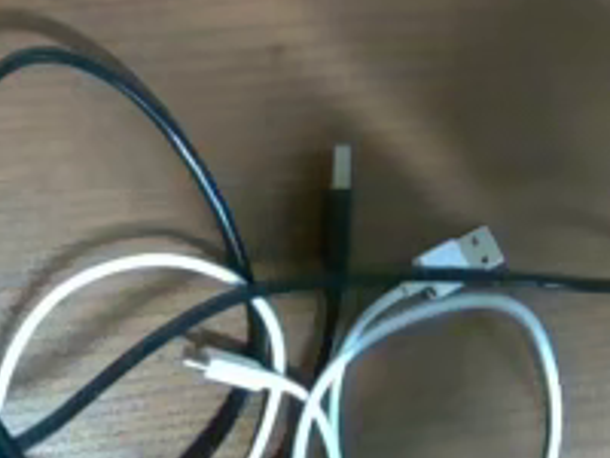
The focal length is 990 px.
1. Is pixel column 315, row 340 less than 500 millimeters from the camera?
Yes.
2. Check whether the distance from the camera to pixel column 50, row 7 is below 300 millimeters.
Yes.
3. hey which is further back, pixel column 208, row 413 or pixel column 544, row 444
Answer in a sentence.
Pixel column 544, row 444 is farther.
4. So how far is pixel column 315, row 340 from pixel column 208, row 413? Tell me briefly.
Estimated: 39 millimeters.
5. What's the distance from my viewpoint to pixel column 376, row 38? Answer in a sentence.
I'd say 306 millimeters.
